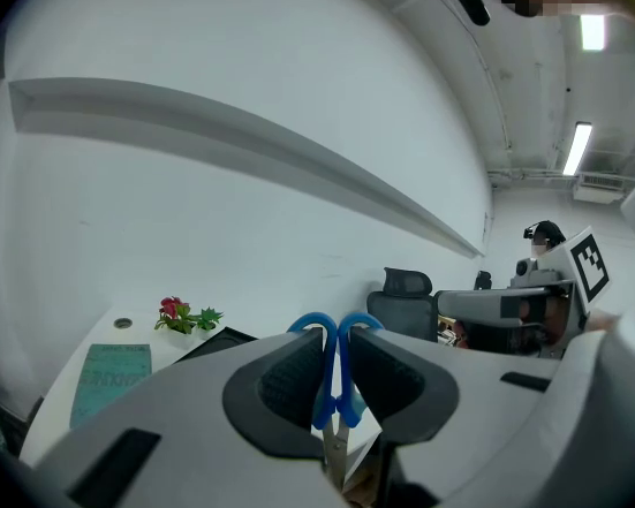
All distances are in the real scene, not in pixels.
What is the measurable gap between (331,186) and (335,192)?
42 millimetres

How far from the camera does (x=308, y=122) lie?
0.512 meters

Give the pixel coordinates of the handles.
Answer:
[334,362]

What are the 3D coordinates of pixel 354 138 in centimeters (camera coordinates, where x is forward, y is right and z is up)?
(62.5, 14.5, 47.9)

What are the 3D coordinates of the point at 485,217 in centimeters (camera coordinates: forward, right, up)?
(256.9, 341.6, 72.8)

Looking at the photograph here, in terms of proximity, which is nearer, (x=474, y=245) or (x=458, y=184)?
(x=458, y=184)

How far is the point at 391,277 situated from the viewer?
0.910m

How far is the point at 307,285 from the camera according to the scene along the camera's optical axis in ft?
2.722

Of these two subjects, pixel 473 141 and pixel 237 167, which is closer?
pixel 237 167

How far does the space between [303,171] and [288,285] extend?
19.91 inches

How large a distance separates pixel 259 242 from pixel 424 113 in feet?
4.712

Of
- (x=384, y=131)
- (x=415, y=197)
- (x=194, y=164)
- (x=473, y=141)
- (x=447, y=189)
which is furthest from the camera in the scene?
(x=473, y=141)

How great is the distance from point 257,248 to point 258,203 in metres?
0.174

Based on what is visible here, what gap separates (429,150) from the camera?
0.983 m

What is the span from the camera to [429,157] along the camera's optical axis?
98.8cm

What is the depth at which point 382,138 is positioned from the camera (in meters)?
0.711

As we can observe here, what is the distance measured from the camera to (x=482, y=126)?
1528mm

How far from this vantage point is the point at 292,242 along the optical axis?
2.449ft
